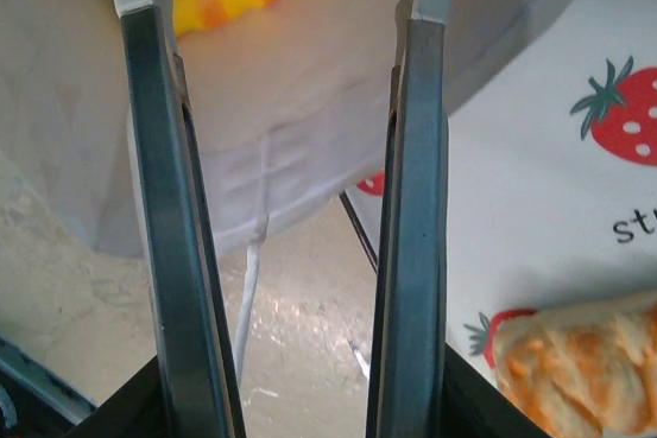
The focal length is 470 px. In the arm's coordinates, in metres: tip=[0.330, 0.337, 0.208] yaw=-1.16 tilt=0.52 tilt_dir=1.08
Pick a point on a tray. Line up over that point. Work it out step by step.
Tray: pixel (561, 127)
Where the gripper would land: (306, 354)
Error right in the image ≈ 0.074 m
Error up in the image ≈ 0.053 m
Image right, in the arm's axes = (cos(yaw), sin(yaw)) = (cos(-1.16), sin(-1.16)) = (0.399, -0.917)
Image up, in the arm's axes = (-sin(yaw), cos(yaw)) = (0.917, 0.399)
Move = error right · image right + error up · image up = 0.074 · (0.399, -0.917) + 0.053 · (0.917, 0.399) = (0.078, -0.047) m
New position = tip + move = (0.330, 0.337) + (0.078, -0.047) = (0.408, 0.290) m
Distance to move = √(0.078² + (-0.047)²) = 0.091 m
Lined up already (within 0.02 m)? 0.091 ≥ 0.02, so no
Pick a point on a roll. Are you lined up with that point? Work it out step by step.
Roll: pixel (583, 370)
Where the gripper would land: (306, 354)
Error right in the image ≈ 0.080 m
Error up in the image ≈ -0.059 m
Image right, in the arm's axes = (cos(yaw), sin(yaw)) = (cos(-1.16), sin(-1.16)) = (0.399, -0.917)
Image up, in the arm's axes = (-sin(yaw), cos(yaw)) = (0.917, 0.399)
Move = error right · image right + error up · image up = 0.080 · (0.399, -0.917) + (-0.059) · (0.917, 0.399) = (-0.022, -0.097) m
New position = tip + move = (0.330, 0.337) + (-0.022, -0.097) = (0.308, 0.240) m
Distance to move = √((-0.022)² + (-0.097)²) = 0.099 m
Lined up (within 0.02 m)? 0.099 ≥ 0.02, so no
